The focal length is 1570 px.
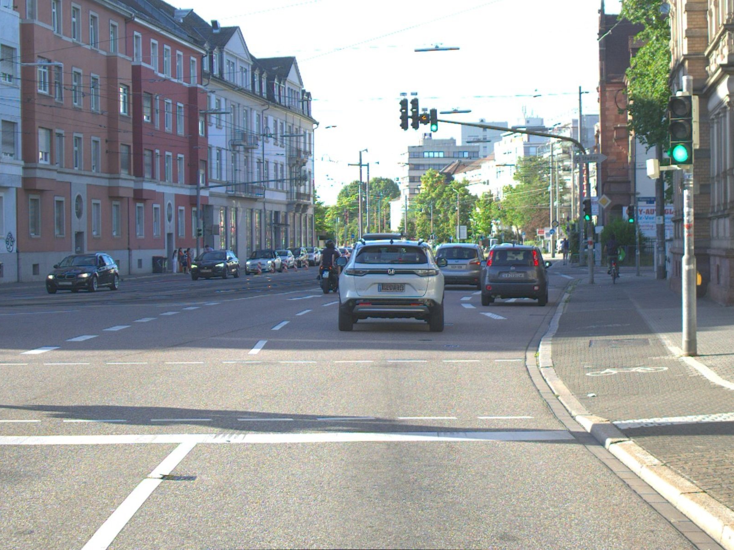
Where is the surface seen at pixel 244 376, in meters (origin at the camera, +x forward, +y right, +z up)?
(17.06, -1.33, -1.10)

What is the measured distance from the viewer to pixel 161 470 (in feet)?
33.9

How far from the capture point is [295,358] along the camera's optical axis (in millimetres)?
19712

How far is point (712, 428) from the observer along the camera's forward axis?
1213cm

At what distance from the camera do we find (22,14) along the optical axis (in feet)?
231

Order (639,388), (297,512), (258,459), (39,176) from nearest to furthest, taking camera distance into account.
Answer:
(297,512), (258,459), (639,388), (39,176)

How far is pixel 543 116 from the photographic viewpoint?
64726mm

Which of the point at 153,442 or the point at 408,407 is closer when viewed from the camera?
the point at 153,442

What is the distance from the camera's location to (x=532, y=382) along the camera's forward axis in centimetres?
1713

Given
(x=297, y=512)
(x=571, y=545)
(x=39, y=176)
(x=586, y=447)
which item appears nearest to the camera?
(x=571, y=545)

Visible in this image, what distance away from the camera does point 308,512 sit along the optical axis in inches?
348

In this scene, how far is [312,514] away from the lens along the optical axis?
345 inches

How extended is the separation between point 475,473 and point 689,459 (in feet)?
4.76

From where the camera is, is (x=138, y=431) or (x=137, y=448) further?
(x=138, y=431)

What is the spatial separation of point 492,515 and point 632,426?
12.7ft

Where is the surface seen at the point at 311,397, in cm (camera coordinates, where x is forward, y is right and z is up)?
(1513, -54, -117)

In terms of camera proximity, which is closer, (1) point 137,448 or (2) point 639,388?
(1) point 137,448

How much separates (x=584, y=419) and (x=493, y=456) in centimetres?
256

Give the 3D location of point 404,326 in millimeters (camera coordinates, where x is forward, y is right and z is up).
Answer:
(27213, 646, -891)

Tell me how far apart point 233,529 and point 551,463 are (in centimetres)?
327

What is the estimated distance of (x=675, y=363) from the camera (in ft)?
59.9

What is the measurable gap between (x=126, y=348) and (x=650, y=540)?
45.3ft

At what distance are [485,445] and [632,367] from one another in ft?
22.3
